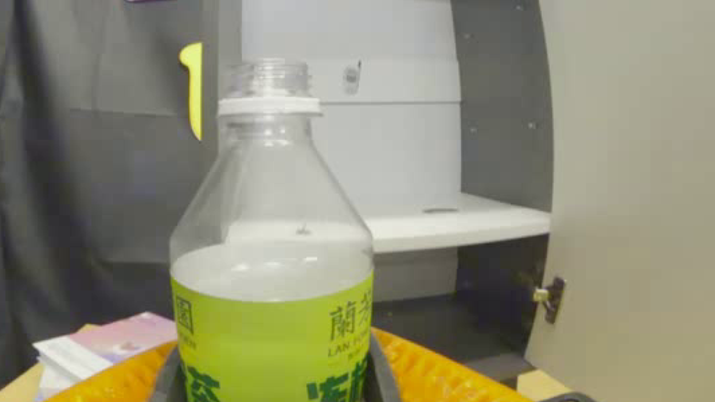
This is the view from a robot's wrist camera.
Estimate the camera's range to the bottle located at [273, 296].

103 mm

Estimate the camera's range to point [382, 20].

642 mm

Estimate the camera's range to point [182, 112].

905 mm

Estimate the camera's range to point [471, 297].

652 mm

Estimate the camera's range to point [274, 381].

107 mm

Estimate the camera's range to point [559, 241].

423 mm

